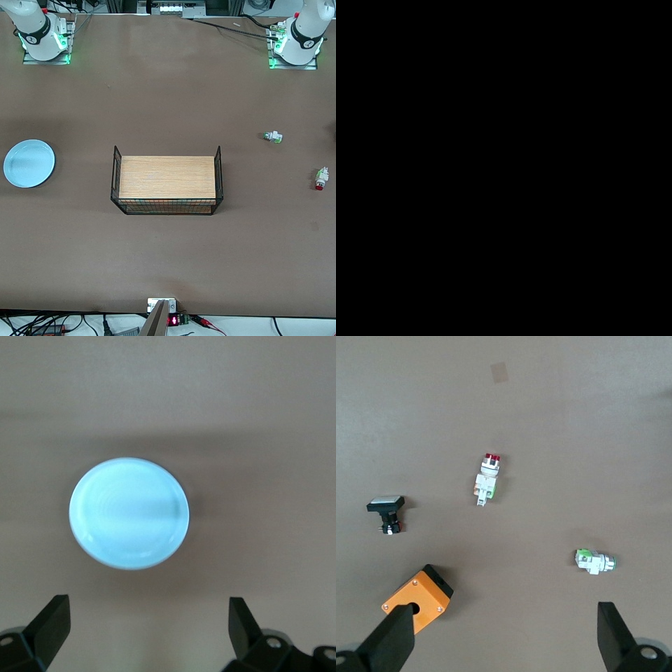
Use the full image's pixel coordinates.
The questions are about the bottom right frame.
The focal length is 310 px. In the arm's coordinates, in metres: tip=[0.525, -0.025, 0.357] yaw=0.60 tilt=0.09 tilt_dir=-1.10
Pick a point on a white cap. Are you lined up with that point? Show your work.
White cap: at (386, 512)
Going straight down, the gripper lands at: (523, 492)
Error right in the image ~ -0.219 m
Error up in the image ~ -0.022 m
Image right, in the arm's axes = (cos(yaw), sin(yaw)) = (cos(0.60), sin(0.60)) = (0.825, 0.565)
Image up, in the arm's axes = (-sin(yaw), cos(yaw)) = (-0.565, 0.825)
Move = error right * image right + error up * image up = -0.219 * (0.825, 0.565) + (-0.022) * (-0.565, 0.825) = (-0.168, -0.142) m
Goal = tip + move = (0.525, -0.025) + (-0.168, -0.142) = (0.357, -0.167) m
Length of the move = sqrt((-0.168)**2 + (-0.142)**2) = 0.220 m
Lined up (within 0.02 m)? 0.220 >= 0.02, so no
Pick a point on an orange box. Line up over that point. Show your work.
Orange box: at (418, 598)
Going straight down, the gripper lands at: (523, 492)
Error right in the image ~ -0.165 m
Error up in the image ~ -0.155 m
Image right, in the arm's axes = (cos(yaw), sin(yaw)) = (cos(0.60), sin(0.60)) = (0.825, 0.565)
Image up, in the arm's axes = (-sin(yaw), cos(yaw)) = (-0.565, 0.825)
Move = error right * image right + error up * image up = -0.165 * (0.825, 0.565) + (-0.155) * (-0.565, 0.825) = (-0.049, -0.221) m
Goal = tip + move = (0.525, -0.025) + (-0.049, -0.221) = (0.476, -0.246) m
Length of the move = sqrt((-0.049)**2 + (-0.221)**2) = 0.226 m
Lined up already (within 0.02 m)? 0.226 >= 0.02, so no
